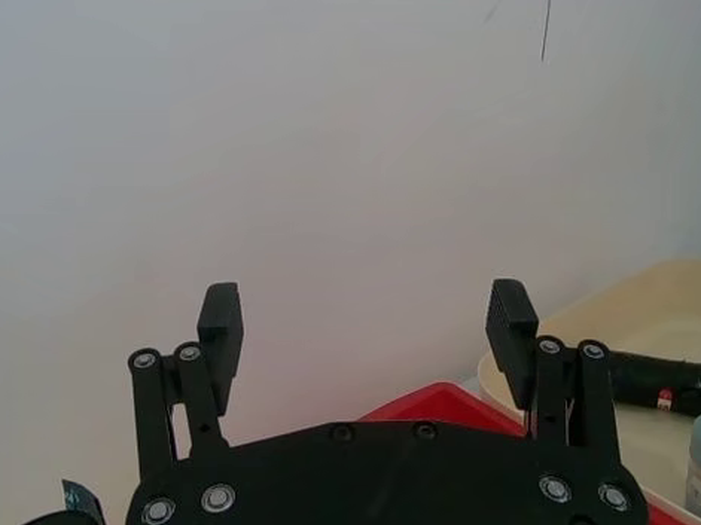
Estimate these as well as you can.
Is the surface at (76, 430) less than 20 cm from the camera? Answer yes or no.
no
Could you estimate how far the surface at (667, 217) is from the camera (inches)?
That's 28.5 in.
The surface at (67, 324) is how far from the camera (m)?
0.349 m or so.
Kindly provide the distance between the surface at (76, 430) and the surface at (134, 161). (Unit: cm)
~17.0 cm
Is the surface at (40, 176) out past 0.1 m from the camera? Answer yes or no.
yes
